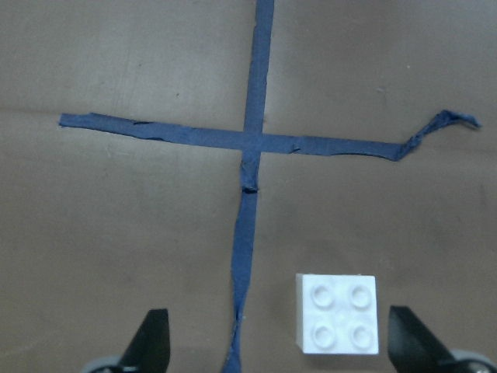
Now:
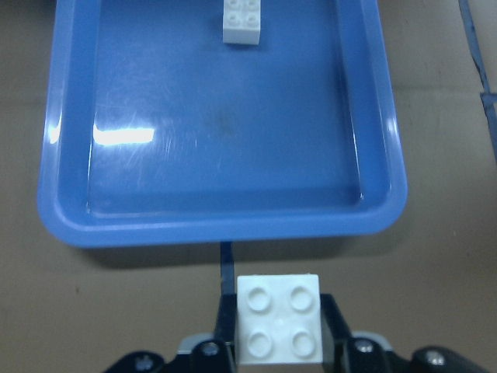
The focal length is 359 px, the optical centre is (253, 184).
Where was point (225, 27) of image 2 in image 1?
out of view
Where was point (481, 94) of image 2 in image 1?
out of view
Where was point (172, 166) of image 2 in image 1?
out of view
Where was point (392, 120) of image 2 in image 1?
out of view
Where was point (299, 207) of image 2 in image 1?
out of view
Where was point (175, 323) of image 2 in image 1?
[191, 31]
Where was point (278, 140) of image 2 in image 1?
out of view
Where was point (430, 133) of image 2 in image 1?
out of view
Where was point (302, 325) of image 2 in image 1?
moved
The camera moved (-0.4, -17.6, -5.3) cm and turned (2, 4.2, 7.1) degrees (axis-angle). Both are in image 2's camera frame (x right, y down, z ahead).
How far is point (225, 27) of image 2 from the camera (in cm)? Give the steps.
Same point in image 1: out of view, so can't triangulate
Estimated depth ≈ 30.4 cm
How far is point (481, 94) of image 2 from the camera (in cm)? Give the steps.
Same point in image 1: out of view, so can't triangulate
Estimated depth ≈ 32.2 cm
